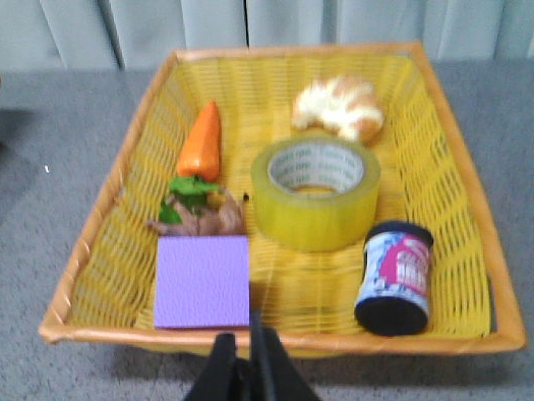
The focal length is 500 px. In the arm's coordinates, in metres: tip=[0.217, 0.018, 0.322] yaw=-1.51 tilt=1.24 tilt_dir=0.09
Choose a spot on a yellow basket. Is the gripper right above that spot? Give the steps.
Yellow basket: pixel (303, 292)
Going straight down, the gripper lands: below the picture
Gap right in the picture ≈ 0.029 m
Gap up in the picture ≈ 0.202 m
Picture right, in the arm's axes = (cos(yaw), sin(yaw)) = (cos(-1.51), sin(-1.51)) = (0.061, -0.998)
Picture up, in the arm's axes = (-sin(yaw), cos(yaw)) = (0.998, 0.061)
Move = gap right × picture right + gap up × picture up = 0.029 × (0.061, -0.998) + 0.202 × (0.998, 0.061) = (0.203, -0.017) m
Goal = tip + move = (0.217, 0.018) + (0.203, -0.017) = (0.420, 0.001) m
Distance to move = √(0.203² + (-0.017)²) = 0.204 m
Lined up (within 0.02 m)? 0.204 ≥ 0.02, so no
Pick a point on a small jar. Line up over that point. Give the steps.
Small jar: pixel (391, 307)
Going straight down, the gripper lands: below the picture
Gap right in the picture ≈ 0.081 m
Gap up in the picture ≈ 0.150 m
Picture right, in the arm's axes = (cos(yaw), sin(yaw)) = (cos(-1.51), sin(-1.51)) = (0.061, -0.998)
Picture up, in the arm's axes = (-sin(yaw), cos(yaw)) = (0.998, 0.061)
Move = gap right × picture right + gap up × picture up = 0.081 × (0.061, -0.998) + 0.150 × (0.998, 0.061) = (0.155, -0.072) m
Goal = tip + move = (0.217, 0.018) + (0.155, -0.072) = (0.372, -0.054) m
Distance to move = √(0.155² + (-0.072)²) = 0.171 m
Lined up to begin with (within 0.02 m)? 0.171 ≥ 0.02, so no
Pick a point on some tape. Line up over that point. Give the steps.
Tape: pixel (328, 221)
Going straight down, the gripper lands: below the picture
Gap right in the picture ≈ 0.053 m
Gap up in the picture ≈ 0.242 m
Picture right, in the arm's axes = (cos(yaw), sin(yaw)) = (cos(-1.51), sin(-1.51)) = (0.061, -0.998)
Picture up, in the arm's axes = (-sin(yaw), cos(yaw)) = (0.998, 0.061)
Move = gap right × picture right + gap up × picture up = 0.053 × (0.061, -0.998) + 0.242 × (0.998, 0.061) = (0.245, -0.038) m
Goal = tip + move = (0.217, 0.018) + (0.245, -0.038) = (0.462, -0.020) m
Distance to move = √(0.245² + (-0.038)²) = 0.248 m
Lined up to begin with (within 0.02 m)? 0.248 ≥ 0.02, so no
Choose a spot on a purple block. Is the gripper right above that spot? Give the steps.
Purple block: pixel (203, 272)
Going straight down, the gripper lands: below the picture
Gap right in the picture ≈ -0.037 m
Gap up in the picture ≈ 0.163 m
Picture right, in the arm's axes = (cos(yaw), sin(yaw)) = (cos(-1.51), sin(-1.51)) = (0.061, -0.998)
Picture up, in the arm's axes = (-sin(yaw), cos(yaw)) = (0.998, 0.061)
Move = gap right × picture right + gap up × picture up = -0.037 × (0.061, -0.998) + 0.163 × (0.998, 0.061) = (0.160, 0.047) m
Goal = tip + move = (0.217, 0.018) + (0.160, 0.047) = (0.377, 0.065) m
Distance to move = √(0.160² + 0.047²) = 0.167 m
Lined up (within 0.02 m)? 0.167 ≥ 0.02, so no
